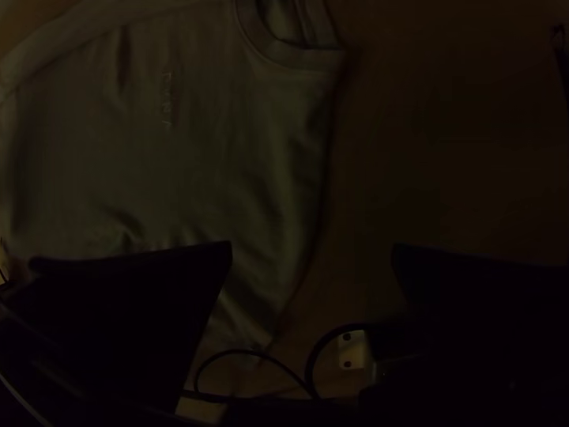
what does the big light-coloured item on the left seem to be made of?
soft fabric
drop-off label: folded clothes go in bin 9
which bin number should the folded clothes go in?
the folded clothes should go in bin 9.
how far pixel (465, 156) from pixel (254, 145)
I need it in inches.
7.5
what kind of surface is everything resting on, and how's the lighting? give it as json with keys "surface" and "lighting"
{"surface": "plain brownish flat surface", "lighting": "very dim"}
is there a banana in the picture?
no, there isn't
What distance separates the shirt at pixel (172, 158) from the camera? I need it in inches.
9.2
Now find how far pixel (234, 81) is from the shirt at pixel (172, 158). I need it in inches.
3.5
